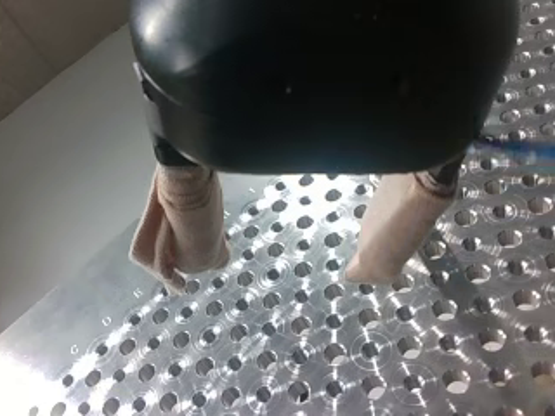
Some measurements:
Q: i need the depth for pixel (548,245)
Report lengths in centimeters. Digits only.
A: 20.3
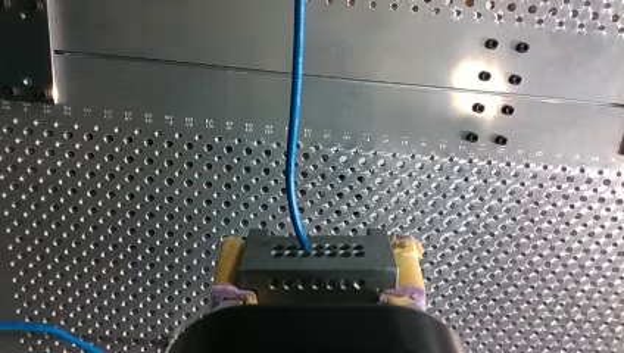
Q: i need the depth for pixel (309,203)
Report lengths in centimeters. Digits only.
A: 47.6
